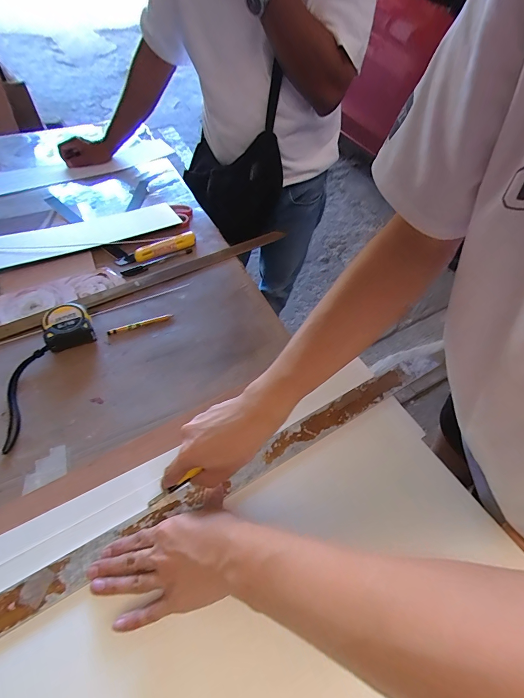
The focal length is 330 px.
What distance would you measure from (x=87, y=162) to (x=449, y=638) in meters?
1.086

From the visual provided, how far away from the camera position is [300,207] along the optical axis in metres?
0.873

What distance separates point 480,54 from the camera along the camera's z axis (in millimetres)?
205

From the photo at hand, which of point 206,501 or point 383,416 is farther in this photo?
point 383,416

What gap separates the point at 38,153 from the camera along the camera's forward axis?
0.868 m

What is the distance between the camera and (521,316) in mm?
249

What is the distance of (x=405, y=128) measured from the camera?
284mm

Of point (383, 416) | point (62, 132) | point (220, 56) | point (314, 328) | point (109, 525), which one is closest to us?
point (314, 328)

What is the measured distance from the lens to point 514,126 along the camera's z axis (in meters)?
0.207

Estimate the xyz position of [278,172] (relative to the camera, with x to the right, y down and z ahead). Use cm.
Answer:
(3.6, -39.4, 74.7)

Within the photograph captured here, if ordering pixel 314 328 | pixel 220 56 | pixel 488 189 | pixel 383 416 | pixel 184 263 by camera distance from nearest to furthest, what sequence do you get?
1. pixel 488 189
2. pixel 314 328
3. pixel 383 416
4. pixel 184 263
5. pixel 220 56

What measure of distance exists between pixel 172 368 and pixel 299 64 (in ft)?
1.948

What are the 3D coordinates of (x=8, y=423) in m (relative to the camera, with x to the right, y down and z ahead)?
(-0.341, 0.100, 0.449)

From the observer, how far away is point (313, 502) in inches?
16.02

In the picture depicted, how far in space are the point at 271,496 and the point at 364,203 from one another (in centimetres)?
229.0

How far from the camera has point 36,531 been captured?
1.221 feet

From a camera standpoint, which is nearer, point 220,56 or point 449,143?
point 449,143

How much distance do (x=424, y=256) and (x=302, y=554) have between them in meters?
0.275

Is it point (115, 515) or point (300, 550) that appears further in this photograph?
point (115, 515)

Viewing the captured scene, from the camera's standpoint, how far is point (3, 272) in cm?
59.6

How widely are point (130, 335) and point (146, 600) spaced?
1.186 ft

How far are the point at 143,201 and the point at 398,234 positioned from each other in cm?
63.4

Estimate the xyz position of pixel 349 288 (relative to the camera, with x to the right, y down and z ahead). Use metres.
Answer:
(0.089, -0.061, 0.338)
